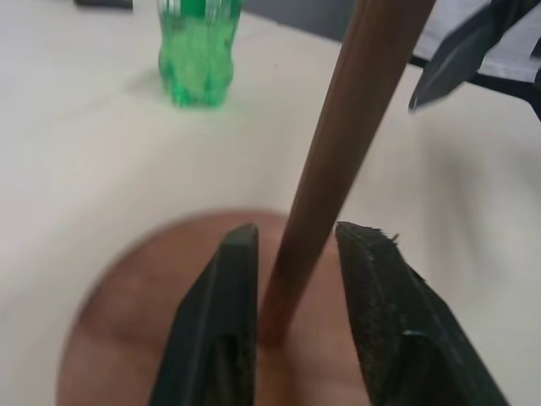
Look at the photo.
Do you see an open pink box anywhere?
No
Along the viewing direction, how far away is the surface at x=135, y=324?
0.123m
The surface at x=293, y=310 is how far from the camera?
0.111m
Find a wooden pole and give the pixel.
x=338, y=161
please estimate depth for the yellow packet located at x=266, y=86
Yellow packet not visible
